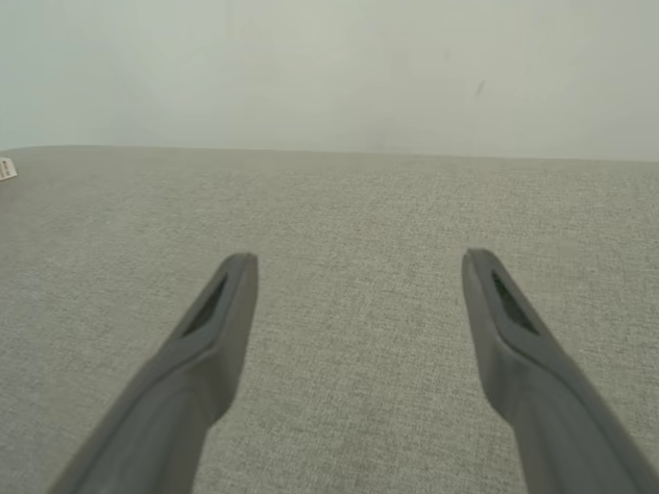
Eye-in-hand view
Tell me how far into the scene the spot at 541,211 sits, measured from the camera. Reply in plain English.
It's about 11.2 inches away.
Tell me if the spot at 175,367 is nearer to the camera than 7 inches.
Yep
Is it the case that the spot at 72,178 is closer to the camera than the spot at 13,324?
Nope
